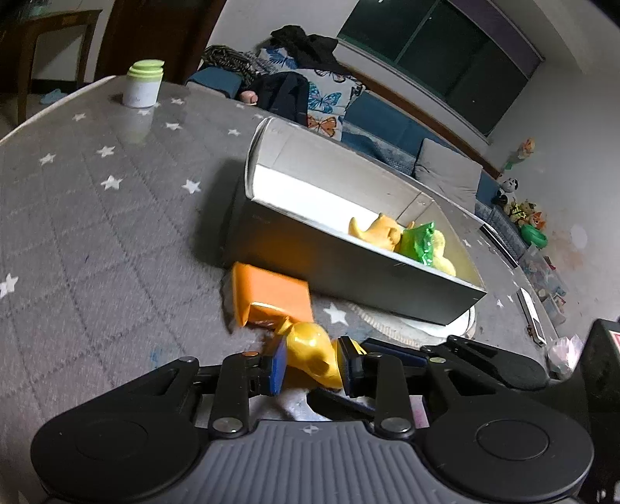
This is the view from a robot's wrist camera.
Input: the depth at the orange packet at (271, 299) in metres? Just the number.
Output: 0.203
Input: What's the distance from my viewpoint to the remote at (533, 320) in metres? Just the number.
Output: 0.476
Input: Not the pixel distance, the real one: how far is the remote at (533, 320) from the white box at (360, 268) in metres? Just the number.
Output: 0.507
